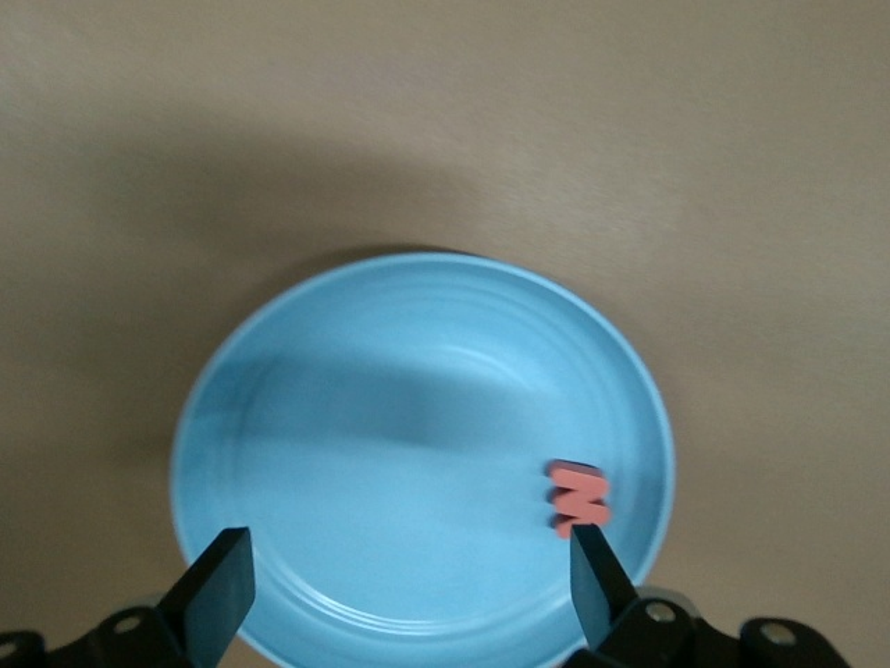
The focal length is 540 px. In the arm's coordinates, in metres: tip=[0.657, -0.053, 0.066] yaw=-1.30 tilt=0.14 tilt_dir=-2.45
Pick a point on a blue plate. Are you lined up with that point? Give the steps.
Blue plate: pixel (378, 423)
Where the gripper would land: (411, 438)
Error right in the picture ≈ -0.014 m
Error up in the picture ≈ 0.007 m
Picture right, in the arm's axes = (cos(yaw), sin(yaw)) = (cos(-1.30), sin(-1.30)) = (0.267, -0.964)
Picture up, in the arm's axes = (-sin(yaw), cos(yaw)) = (0.964, 0.267)
Move = error right × picture right + error up × picture up = -0.014 × (0.267, -0.964) + 0.007 × (0.964, 0.267) = (0.003, 0.015) m
New position = tip + move = (0.657, -0.053) + (0.003, 0.015) = (0.660, -0.038) m
Length of the move = √(0.003² + 0.015²) = 0.015 m
Lined up (within 0.02 m)? 0.015 < 0.02, so yes
